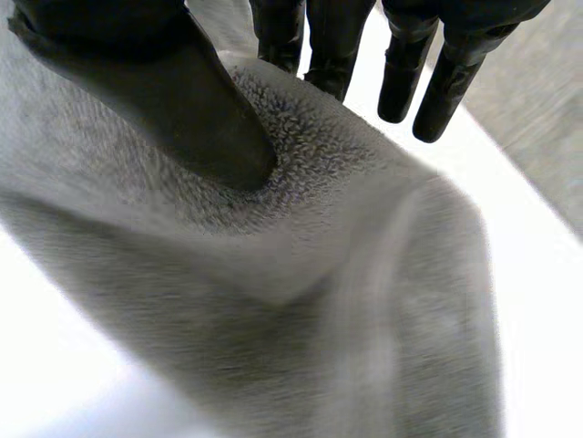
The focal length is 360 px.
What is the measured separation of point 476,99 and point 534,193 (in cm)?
20.0

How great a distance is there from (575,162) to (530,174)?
60 millimetres

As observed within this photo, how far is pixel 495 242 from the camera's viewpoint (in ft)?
1.47

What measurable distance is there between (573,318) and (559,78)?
364 mm

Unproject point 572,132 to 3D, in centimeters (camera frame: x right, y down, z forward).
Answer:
(42.6, -12.5, 53.3)

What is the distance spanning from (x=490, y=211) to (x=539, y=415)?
0.25m

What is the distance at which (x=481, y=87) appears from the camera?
0.64 metres

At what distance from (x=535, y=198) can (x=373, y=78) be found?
0.31m

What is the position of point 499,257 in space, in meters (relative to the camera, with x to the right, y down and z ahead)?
(0.255, 0.050, 0.430)

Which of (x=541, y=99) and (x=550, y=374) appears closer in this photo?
(x=550, y=374)

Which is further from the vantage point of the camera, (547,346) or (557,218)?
(557,218)

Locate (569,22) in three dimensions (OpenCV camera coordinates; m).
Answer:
(0.419, -0.288, 0.531)

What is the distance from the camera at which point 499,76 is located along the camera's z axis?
612 mm

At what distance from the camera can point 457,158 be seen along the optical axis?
52.7 cm

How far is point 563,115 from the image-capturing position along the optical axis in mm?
541

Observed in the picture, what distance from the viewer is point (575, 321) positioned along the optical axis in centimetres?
41.0

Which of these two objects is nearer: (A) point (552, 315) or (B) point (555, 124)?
(A) point (552, 315)

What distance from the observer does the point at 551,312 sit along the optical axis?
40.6 centimetres

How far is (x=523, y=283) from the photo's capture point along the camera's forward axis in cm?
41.8

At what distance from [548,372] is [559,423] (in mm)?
46

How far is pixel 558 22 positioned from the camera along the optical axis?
0.54m
